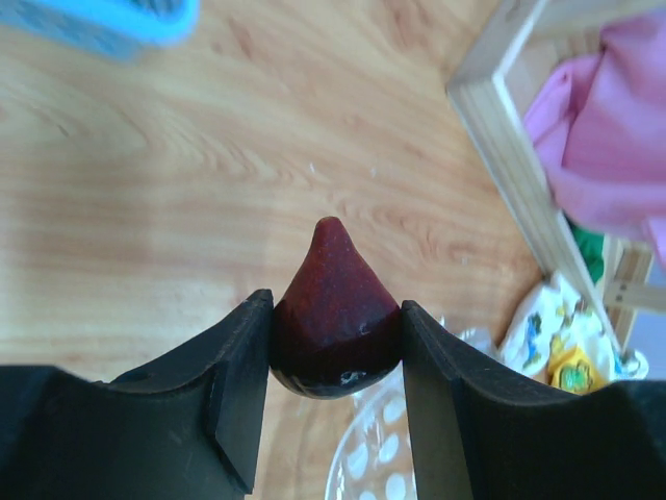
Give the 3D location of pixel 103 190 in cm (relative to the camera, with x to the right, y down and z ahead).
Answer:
(-13.2, -3.6, 22.5)

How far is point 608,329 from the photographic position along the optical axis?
1.993 ft

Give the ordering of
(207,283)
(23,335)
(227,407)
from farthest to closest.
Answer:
(207,283)
(23,335)
(227,407)

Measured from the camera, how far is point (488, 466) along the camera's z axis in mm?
61

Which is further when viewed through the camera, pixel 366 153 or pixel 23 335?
pixel 366 153

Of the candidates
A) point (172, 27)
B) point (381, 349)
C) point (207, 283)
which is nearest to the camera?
point (381, 349)

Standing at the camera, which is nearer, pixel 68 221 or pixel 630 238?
pixel 68 221

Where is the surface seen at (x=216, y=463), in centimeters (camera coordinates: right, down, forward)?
(-2.3, 4.0, 7.7)

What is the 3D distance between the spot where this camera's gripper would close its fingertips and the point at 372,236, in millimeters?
215

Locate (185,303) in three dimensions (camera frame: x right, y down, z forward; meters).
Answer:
(-0.099, 0.032, 0.260)

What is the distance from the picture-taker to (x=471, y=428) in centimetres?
6.4

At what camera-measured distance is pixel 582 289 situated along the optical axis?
1.823 feet

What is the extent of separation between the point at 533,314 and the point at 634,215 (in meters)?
0.18

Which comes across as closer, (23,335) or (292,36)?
(23,335)

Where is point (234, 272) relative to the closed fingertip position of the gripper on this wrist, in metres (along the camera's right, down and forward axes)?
(-0.071, -0.006, 0.131)

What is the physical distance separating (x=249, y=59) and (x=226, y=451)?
0.851 ft

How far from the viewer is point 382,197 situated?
1.194 ft

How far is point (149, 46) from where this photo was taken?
23.4 centimetres

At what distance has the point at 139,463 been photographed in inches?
2.12

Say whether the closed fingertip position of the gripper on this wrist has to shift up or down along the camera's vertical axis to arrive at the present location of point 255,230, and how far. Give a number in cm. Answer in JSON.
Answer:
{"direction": "up", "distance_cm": 3.5}

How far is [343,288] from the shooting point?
12.8cm

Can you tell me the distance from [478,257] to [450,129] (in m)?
0.15

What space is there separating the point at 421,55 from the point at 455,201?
0.485ft

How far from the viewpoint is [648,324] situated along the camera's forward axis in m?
0.78

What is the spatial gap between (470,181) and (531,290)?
207mm

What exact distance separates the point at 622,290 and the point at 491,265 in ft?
1.30

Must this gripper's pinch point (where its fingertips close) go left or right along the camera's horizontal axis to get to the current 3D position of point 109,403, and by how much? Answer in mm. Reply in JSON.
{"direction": "left", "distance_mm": 24}
